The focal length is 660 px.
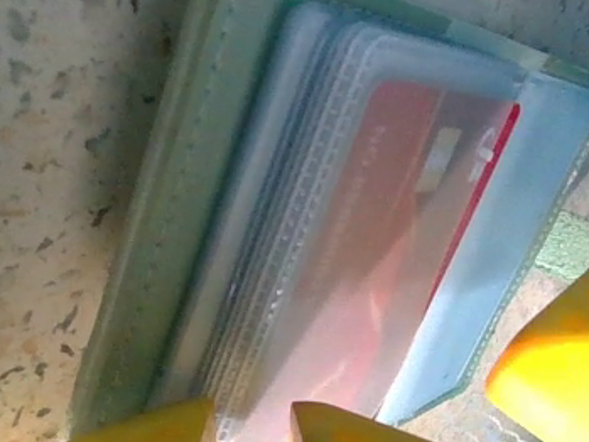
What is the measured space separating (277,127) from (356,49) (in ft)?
0.04

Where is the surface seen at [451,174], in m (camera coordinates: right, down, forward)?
(0.026, -0.008, 0.113)

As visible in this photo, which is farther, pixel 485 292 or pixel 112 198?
pixel 485 292

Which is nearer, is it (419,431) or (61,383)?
(61,383)

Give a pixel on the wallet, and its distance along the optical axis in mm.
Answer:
(159,247), 76 mm

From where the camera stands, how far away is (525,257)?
0.19 metres

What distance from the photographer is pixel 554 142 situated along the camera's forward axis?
16.4 centimetres

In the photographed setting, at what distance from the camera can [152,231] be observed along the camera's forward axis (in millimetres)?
74

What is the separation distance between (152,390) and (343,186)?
0.04 metres

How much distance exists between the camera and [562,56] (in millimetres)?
165

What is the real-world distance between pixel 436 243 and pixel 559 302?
0.03 meters

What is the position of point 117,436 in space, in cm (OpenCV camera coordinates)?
(-2.1, 2.5, 7.7)

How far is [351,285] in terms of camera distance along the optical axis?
103mm

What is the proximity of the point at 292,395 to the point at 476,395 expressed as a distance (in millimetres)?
185

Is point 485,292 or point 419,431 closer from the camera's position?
point 485,292

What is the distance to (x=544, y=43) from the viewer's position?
15.2cm

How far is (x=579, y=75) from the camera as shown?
0.16m

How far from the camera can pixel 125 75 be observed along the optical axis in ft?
0.23
